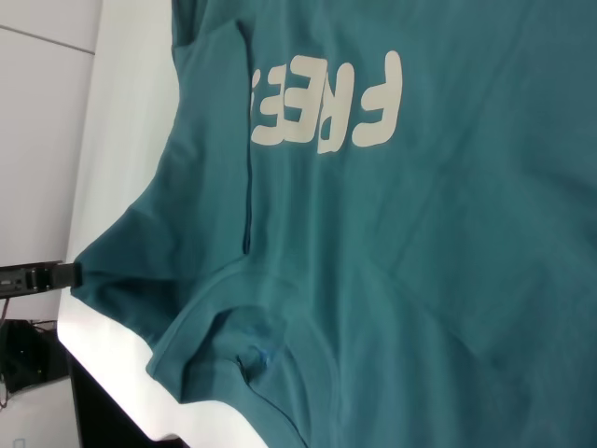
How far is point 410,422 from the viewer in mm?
256

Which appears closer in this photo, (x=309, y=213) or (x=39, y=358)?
(x=309, y=213)

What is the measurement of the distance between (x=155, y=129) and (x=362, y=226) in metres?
0.378

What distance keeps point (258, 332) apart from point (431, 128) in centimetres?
17.7

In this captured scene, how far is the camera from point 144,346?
0.556m

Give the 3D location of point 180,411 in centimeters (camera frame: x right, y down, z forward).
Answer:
(-10.1, 15.2, 46.8)

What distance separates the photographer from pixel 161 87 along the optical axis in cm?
60.7

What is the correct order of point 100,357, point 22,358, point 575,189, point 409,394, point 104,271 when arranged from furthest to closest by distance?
point 22,358, point 100,357, point 104,271, point 409,394, point 575,189

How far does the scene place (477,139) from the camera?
0.810ft

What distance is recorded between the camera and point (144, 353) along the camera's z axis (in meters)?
0.555

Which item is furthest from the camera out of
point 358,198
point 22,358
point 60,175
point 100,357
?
point 22,358

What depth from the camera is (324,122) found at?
0.341 meters

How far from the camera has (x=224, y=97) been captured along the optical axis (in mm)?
450

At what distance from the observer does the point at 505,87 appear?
0.239 m

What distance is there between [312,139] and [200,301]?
0.511ft

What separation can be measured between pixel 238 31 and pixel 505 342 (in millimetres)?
321

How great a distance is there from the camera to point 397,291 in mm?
273

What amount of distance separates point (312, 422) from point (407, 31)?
0.706 feet

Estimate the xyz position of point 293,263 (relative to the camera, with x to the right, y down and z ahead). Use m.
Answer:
(-0.006, 0.023, 0.348)

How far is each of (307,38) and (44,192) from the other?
61.6cm

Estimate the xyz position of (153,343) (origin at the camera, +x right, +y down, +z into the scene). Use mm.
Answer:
(-126, 99, 477)

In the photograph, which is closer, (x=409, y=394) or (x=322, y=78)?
(x=409, y=394)

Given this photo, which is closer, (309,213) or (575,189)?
(575,189)
